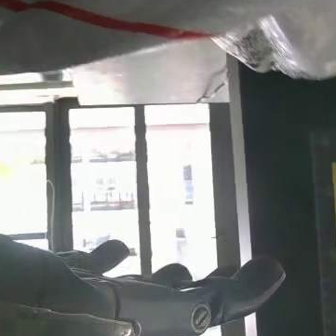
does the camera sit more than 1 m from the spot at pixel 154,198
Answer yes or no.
yes
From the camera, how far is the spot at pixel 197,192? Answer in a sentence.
In camera coordinates, the spot at pixel 197,192 has a depth of 1.88 m.
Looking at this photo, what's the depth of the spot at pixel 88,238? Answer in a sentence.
The range from the camera to the spot at pixel 88,238 is 1.84 m.
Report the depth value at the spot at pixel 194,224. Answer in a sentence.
From the viewpoint of this photo, the spot at pixel 194,224 is 1.86 m away.
